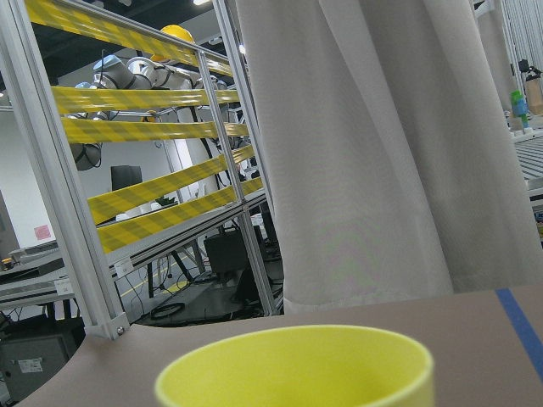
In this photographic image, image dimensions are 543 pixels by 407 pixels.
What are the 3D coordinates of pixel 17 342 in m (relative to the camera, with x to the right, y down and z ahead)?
(-1.167, 0.634, 1.798)

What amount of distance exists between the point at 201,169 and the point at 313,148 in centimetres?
119.6

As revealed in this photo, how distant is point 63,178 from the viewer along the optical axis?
1.363ft

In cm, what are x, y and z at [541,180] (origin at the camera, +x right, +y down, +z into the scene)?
(55.6, -5.1, 80.7)

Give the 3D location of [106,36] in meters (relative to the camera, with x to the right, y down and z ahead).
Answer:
(-0.690, -0.704, 1.642)

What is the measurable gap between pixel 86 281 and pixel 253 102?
0.67 m

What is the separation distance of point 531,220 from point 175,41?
186.8cm

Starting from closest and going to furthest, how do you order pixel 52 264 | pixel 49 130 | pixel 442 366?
1. pixel 442 366
2. pixel 49 130
3. pixel 52 264

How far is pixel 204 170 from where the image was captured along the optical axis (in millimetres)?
2047

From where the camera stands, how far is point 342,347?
14.9cm

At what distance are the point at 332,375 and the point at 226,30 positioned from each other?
3.173ft

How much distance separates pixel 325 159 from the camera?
2.994 ft

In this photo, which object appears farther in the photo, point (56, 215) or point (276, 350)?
point (56, 215)

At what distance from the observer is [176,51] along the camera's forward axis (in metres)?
2.10

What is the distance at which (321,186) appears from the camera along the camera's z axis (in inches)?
36.52

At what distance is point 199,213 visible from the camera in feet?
6.33

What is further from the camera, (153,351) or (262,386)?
(153,351)

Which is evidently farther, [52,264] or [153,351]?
[52,264]

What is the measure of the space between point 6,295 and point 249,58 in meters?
1.22

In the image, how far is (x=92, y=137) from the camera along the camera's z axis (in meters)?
1.41

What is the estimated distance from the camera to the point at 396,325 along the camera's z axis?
310 mm

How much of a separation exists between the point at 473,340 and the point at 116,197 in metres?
1.37

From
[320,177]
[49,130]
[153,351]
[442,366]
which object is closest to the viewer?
[442,366]
